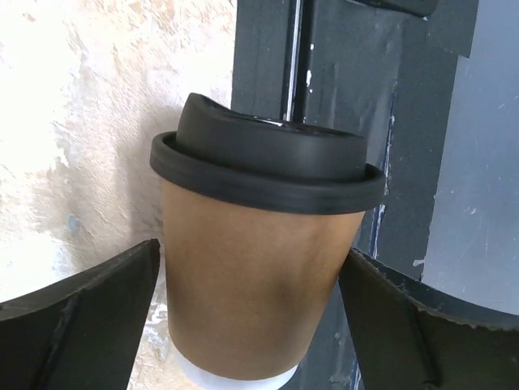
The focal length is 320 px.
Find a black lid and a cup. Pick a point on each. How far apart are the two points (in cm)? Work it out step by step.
Black lid: at (228, 156), depth ~ 9.3 cm
Cup: at (268, 198), depth ~ 8.8 cm
Difference in the image plane ~ 1.7 cm
Depth difference = 9.3 - 8.8 = 0.5 cm
Total distance = sqrt(difference in the image plane**2 + depth difference**2) = sqrt(1.7**2 + 0.5**2) = 1.8 cm
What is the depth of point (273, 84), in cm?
17.2
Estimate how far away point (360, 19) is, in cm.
18.0
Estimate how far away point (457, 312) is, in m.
0.07
